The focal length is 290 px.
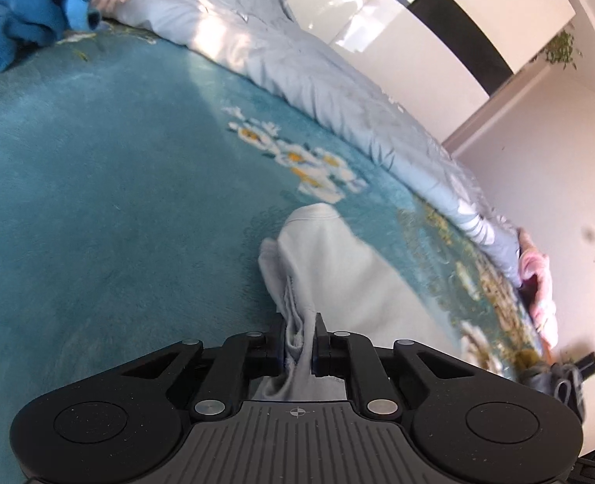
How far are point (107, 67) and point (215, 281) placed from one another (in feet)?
1.00

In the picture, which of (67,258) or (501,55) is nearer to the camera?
(67,258)

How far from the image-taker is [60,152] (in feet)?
0.52

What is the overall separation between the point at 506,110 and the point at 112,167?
12.834 ft

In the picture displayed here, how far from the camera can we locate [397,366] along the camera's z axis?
0.09 m

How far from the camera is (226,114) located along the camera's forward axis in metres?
0.34

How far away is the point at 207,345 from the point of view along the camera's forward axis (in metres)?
0.15

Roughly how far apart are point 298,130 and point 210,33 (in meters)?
0.24

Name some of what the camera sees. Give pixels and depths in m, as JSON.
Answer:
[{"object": "quilt", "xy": [308, 78], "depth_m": 0.456}]

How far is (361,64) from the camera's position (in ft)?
4.92

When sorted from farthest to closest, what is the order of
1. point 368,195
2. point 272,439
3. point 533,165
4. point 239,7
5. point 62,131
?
point 533,165 > point 239,7 > point 368,195 > point 62,131 > point 272,439

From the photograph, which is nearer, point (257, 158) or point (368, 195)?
point (257, 158)

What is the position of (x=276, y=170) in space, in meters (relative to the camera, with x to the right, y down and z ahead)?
(-0.024, -0.079, 0.317)

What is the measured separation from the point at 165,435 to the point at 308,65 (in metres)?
0.64

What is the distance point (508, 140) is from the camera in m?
2.47

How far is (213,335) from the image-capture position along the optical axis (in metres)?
0.16

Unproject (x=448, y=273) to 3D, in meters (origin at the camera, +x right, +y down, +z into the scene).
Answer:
(0.249, 0.051, 0.435)

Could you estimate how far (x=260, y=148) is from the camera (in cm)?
32.9
